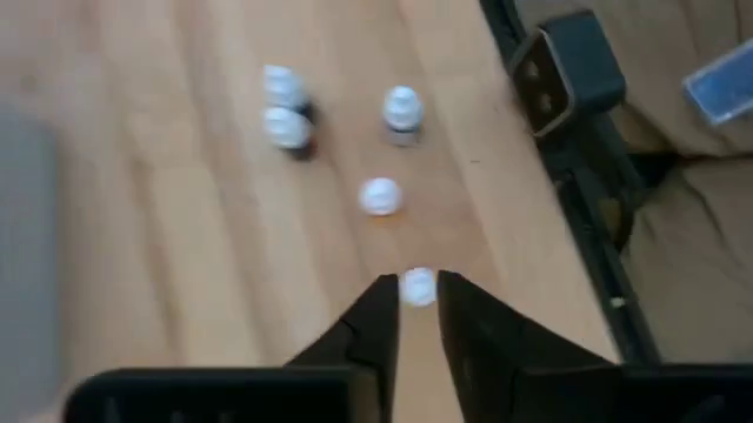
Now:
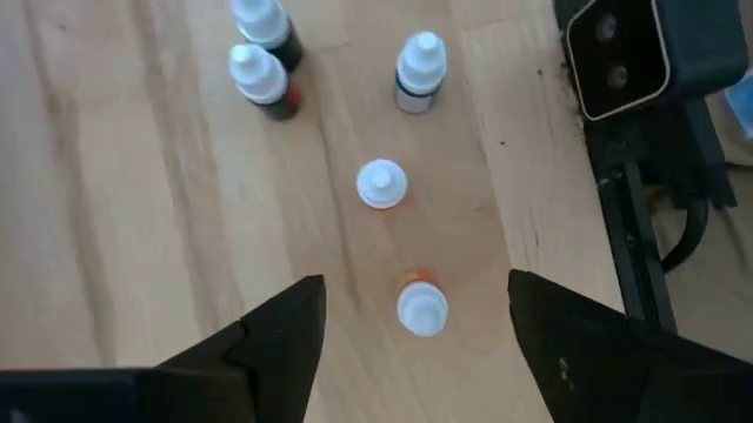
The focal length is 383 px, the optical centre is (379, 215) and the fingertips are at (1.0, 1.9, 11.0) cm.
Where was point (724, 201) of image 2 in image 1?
[637, 184]
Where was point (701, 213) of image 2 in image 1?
[626, 197]
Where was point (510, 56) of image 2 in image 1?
[470, 98]
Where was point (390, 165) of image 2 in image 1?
[386, 181]
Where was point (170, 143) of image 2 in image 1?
[220, 185]
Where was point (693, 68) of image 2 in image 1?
[589, 92]
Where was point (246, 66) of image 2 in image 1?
[279, 123]
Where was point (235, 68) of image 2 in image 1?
[269, 125]
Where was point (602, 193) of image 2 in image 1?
[560, 193]
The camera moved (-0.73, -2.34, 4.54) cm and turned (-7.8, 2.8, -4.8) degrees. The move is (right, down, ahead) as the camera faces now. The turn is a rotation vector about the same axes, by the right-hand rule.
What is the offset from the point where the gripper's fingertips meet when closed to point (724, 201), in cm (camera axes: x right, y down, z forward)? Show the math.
In image 1: (637, 184)
Lens distortion: small
Corrected for the turn = (637, 184) rotated by (7.8, -2.8, 4.8) degrees = (618, 153)
Disparity in x = 618 - 724 = -106 px
Pixels from centre = 618 - 379 = 239 px
Depth = (focal length * move right - pixels from centre * move ahead) / disparity = (383 * (-0.73) - 239 * 4.54) / (-106) = (-279.59 - 1085.06) / (-106) = -1364.65 / (-106) = 12.9 cm
Right of the camera: about 11.8 cm
Down from the camera: about -0.5 cm
Offset = (right, down, depth) - fingertips = (11.8, -0.5, 12.9) - (1.0, 1.9, 11.0) = (10.8, -2.4, 1.9) cm
Is that point where the fingertips would close? no
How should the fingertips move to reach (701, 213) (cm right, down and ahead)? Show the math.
In image 1: (626, 197)
Lens distortion: small
Corrected for the turn = (626, 197) rotated by (7.8, -2.8, 4.8) degrees = (606, 165)
Disparity in x = 606 - 701 = -95 px
Pixels from centre = 606 - 379 = 227 px
Depth = (focal length * move right - pixels from centre * move ahead) / disparity = (383 * (-0.73) - 227 * 4.54) / (-95) = (-279.59 - 1030.58) / (-95) = -1310.17 / (-95) = 13.8 cm
Right of the camera: about 11.8 cm
Down from the camera: about -0.1 cm
Offset = (right, down, depth) - fingertips = (11.8, -0.1, 13.8) - (1.0, 1.9, 11.0) = (10.8, -2.0, 2.8) cm
Is that point where the fingertips would close? no
